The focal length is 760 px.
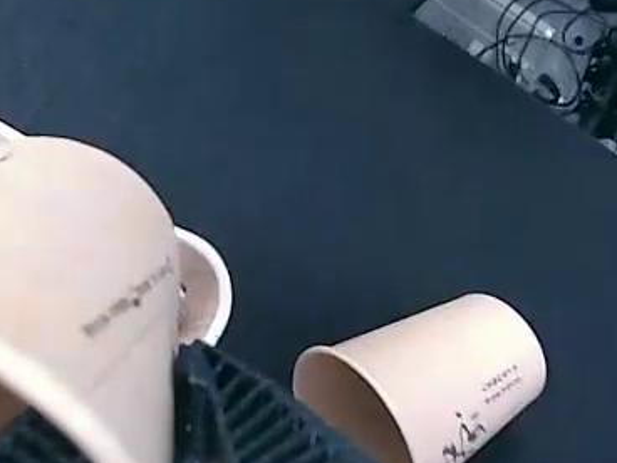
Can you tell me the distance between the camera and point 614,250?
41.4 centimetres

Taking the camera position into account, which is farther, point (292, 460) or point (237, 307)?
point (237, 307)

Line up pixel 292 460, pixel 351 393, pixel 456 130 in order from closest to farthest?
pixel 292 460
pixel 351 393
pixel 456 130

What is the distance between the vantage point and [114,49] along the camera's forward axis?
14.43 inches

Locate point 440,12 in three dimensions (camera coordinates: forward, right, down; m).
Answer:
(1.143, 0.189, -0.319)

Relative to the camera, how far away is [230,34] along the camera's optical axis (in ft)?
1.267

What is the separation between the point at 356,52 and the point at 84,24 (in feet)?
0.459

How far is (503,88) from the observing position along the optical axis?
42.2 centimetres

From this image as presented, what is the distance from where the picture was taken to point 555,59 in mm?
1173

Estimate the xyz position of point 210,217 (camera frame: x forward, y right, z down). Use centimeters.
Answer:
(35.6, -4.6, -0.7)

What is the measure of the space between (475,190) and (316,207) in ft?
0.282

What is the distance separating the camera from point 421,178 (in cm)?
39.4

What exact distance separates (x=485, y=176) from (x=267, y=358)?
0.150 metres

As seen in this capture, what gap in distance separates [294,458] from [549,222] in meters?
0.334

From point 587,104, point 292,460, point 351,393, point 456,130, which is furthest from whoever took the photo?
point 587,104

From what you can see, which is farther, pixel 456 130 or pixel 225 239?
pixel 456 130

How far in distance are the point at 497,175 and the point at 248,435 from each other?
325mm

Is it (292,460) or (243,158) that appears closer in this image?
(292,460)

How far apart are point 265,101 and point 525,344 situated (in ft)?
0.546

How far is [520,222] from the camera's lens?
40.4 cm

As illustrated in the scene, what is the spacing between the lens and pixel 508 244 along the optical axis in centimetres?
39.8

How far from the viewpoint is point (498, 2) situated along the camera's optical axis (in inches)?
46.25

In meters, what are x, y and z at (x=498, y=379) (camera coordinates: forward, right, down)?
(0.308, 0.073, 0.058)
